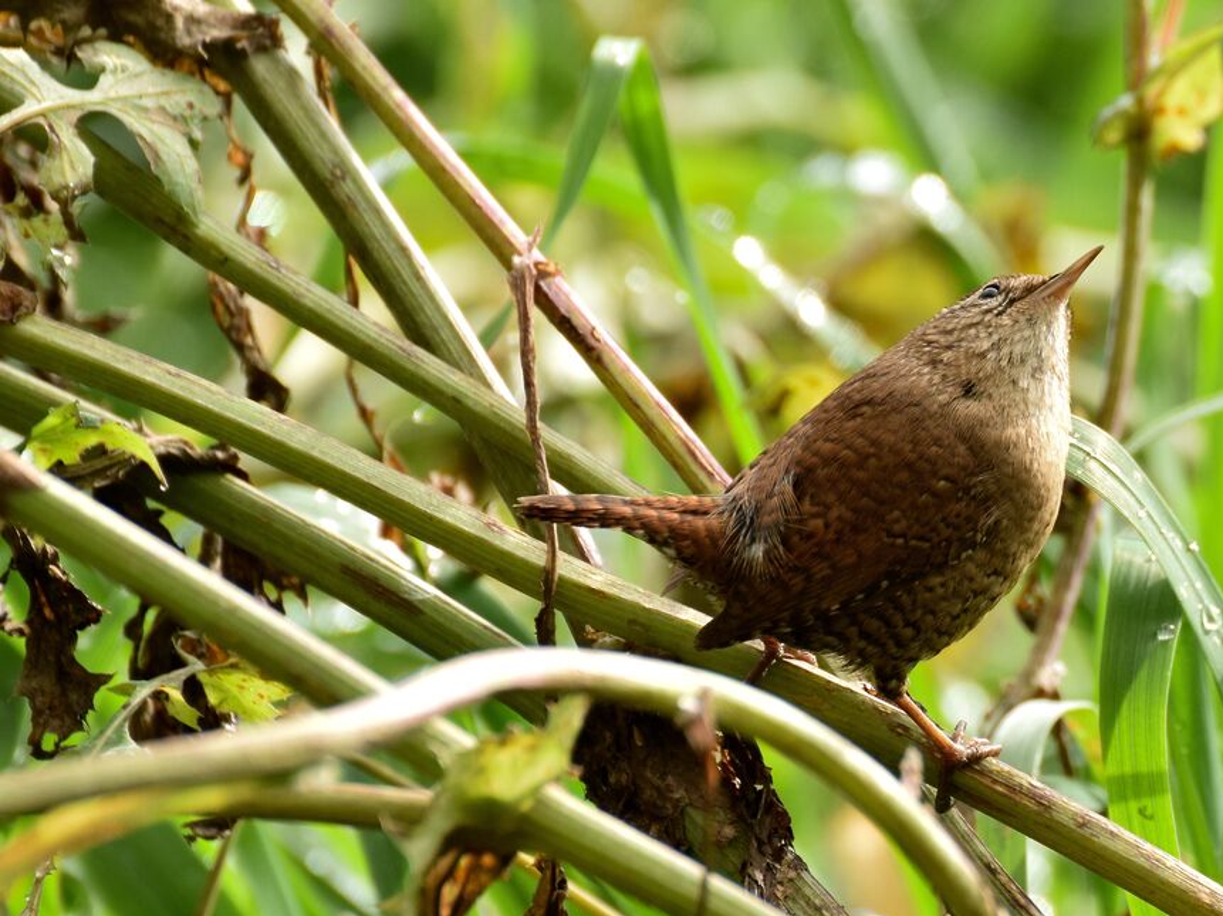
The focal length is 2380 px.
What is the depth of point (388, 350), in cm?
32.3
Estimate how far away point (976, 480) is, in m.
0.36
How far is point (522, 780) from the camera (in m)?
0.25
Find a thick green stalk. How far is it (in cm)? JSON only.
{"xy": [341, 324], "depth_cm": 32.4}
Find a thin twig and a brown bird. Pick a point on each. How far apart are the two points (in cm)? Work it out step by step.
Thin twig: at (526, 323), depth ≈ 30.7 cm
Brown bird: at (888, 496), depth ≈ 36.2 cm
Difference across the image ≈ 5.5 cm
Depth difference = 36.2 − 30.7 = 5.5 cm
Total distance = √(difference across the image² + depth difference²) = √(5.5² + 5.5²) = 7.8 cm
